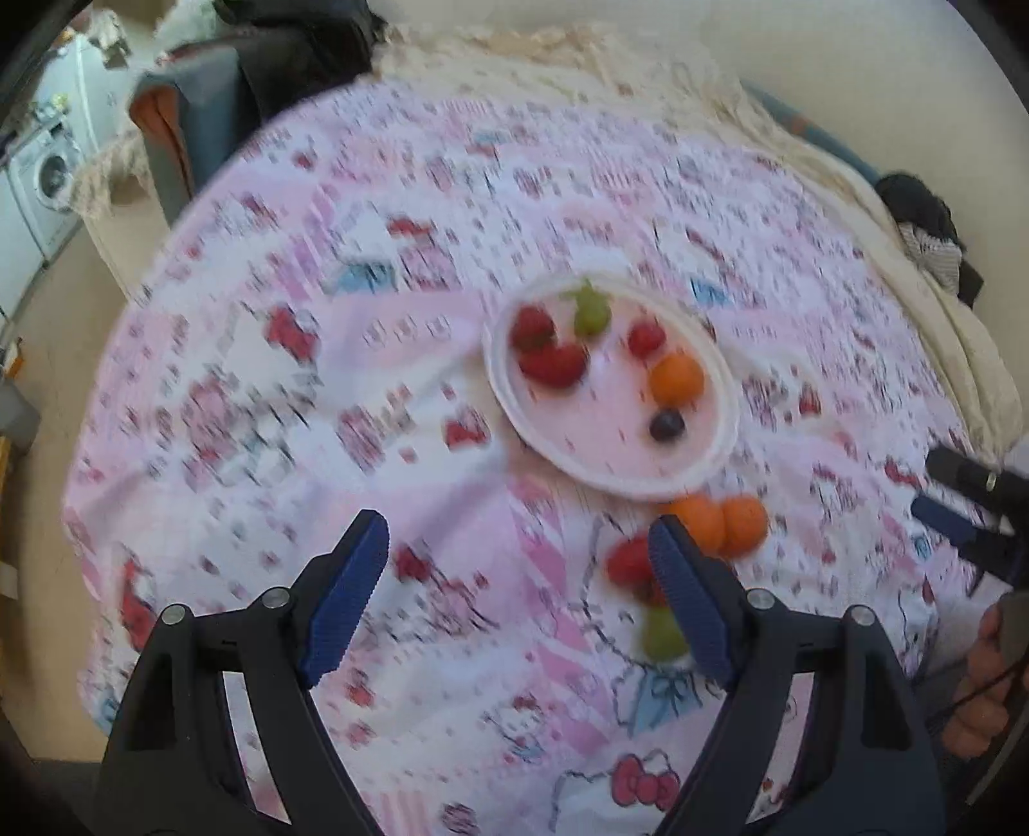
Is the strawberry at (559, 367) narrow enough to fit between gripper fingers opened all the way to 6.1 centimetres? True or false?
true
Imagine sliding the plate at (591, 431) to where the orange at (676, 379) is: how far left/right, up/down and forward/back does it go, by the camera's axes?
right by 6.6 centimetres, up by 3.7 centimetres and forward by 0.4 centimetres
What 3D move in camera directions (left/right, up/down, forward/back) takes the orange at (676, 379) to the position of the strawberry at (559, 367)?
left by 8.9 centimetres, up by 0.6 centimetres and back by 1.0 centimetres
